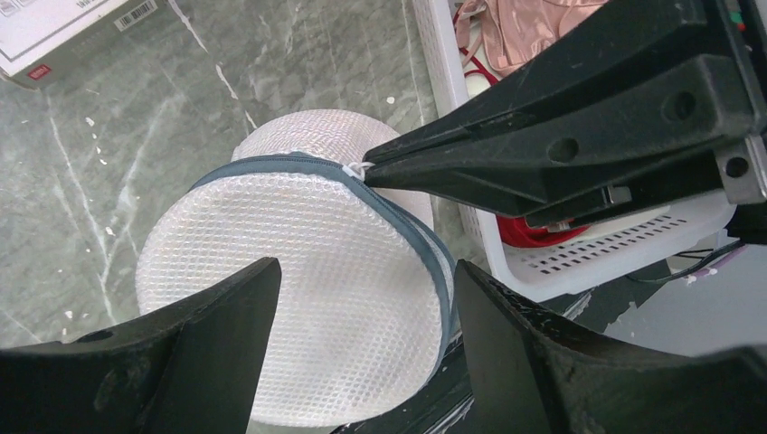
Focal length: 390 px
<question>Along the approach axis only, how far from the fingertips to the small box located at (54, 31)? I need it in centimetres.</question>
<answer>17.1 centimetres.</answer>
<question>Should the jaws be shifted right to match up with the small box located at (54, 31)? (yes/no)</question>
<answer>No.</answer>
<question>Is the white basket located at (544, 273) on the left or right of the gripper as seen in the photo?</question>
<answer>Right.</answer>
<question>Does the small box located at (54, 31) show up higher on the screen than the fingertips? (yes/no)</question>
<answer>Yes.</answer>
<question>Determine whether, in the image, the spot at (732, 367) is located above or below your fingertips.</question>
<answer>Below.</answer>
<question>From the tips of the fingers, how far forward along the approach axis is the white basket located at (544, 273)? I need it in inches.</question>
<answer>3.1 inches.</answer>
